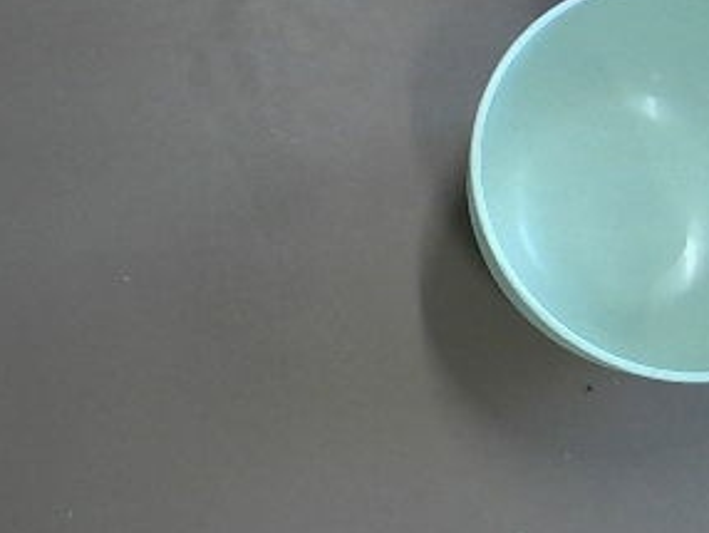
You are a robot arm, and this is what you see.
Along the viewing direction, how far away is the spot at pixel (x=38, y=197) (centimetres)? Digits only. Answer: 40.4
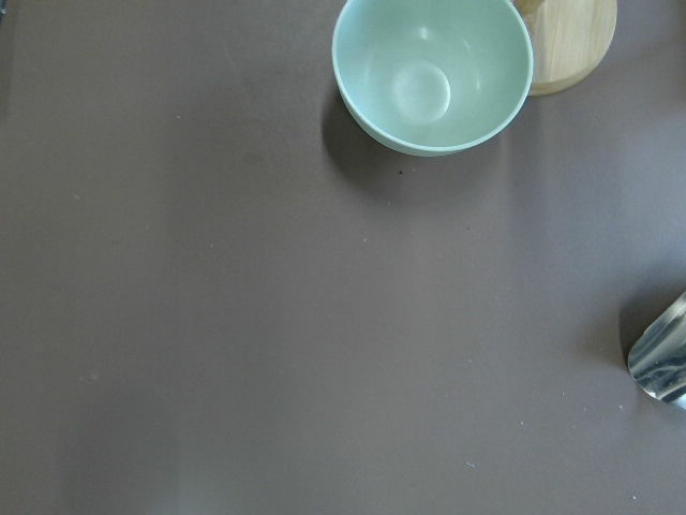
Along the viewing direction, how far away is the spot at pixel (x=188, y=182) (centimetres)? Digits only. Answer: 35.9
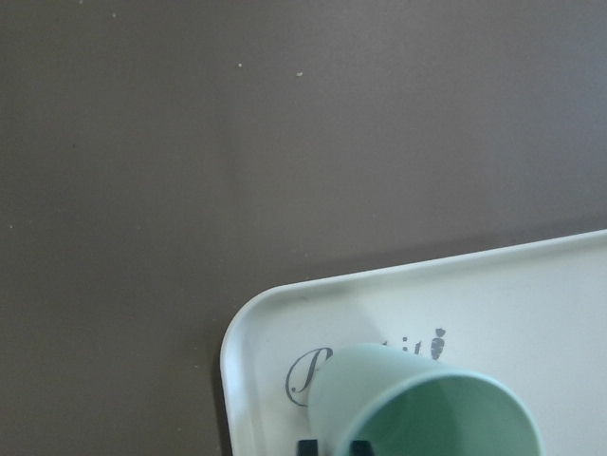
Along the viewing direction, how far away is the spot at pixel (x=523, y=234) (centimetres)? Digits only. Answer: 24.5
